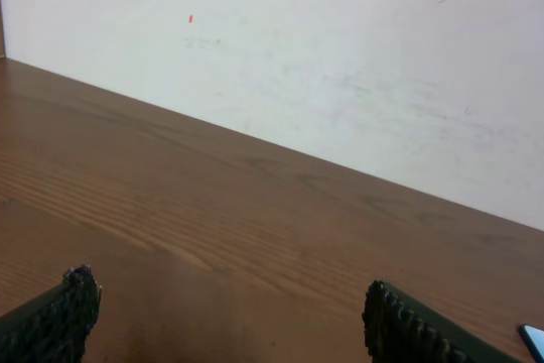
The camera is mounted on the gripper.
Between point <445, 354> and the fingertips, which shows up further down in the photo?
Point <445, 354>.

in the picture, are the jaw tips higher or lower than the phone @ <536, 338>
Higher.

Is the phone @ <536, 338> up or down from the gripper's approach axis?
down

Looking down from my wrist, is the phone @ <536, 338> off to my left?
No.

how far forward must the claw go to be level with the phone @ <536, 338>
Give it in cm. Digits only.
16.9

